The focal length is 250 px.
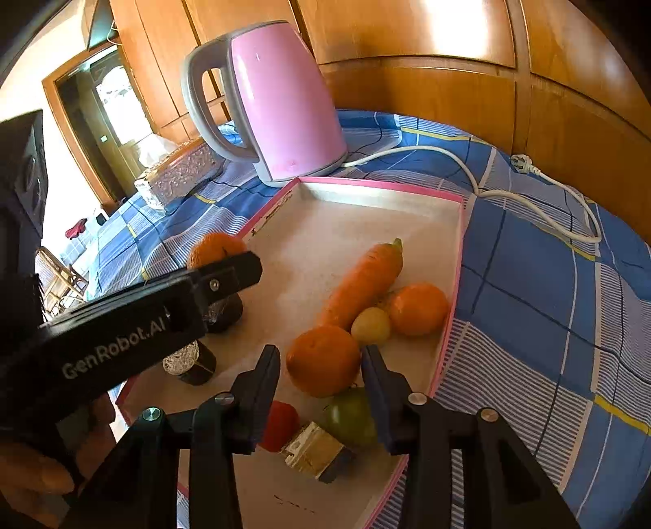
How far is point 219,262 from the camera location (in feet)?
0.37

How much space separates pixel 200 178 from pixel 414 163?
0.41 meters

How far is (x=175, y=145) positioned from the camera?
0.40 meters

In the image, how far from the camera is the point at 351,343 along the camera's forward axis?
0.12 m

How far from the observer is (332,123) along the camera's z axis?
0.949 ft

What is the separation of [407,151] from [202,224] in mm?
323

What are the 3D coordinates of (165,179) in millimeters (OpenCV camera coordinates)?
(-295, -199, 381)

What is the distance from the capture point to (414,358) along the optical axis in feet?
0.48

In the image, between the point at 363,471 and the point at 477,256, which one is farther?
the point at 477,256

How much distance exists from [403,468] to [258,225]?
23.3 centimetres

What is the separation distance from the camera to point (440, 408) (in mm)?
68

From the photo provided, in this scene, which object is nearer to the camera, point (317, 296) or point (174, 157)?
point (317, 296)

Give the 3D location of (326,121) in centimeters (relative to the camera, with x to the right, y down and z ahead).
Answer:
(0.9, -21.5, 28.1)

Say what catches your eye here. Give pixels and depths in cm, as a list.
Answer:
- tray (379, 187): 22.9 cm
- carrot (362, 281): 16.3 cm
- green fruit (351, 417): 10.8 cm
- yellow-green fruit (371, 326): 14.7 cm
- small block (315, 450): 10.0 cm
- red fruit (281, 419): 11.9 cm

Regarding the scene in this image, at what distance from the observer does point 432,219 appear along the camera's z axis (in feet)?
0.71

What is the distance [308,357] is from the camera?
0.381ft

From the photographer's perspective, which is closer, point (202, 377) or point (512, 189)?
point (202, 377)

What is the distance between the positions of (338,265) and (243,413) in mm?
156
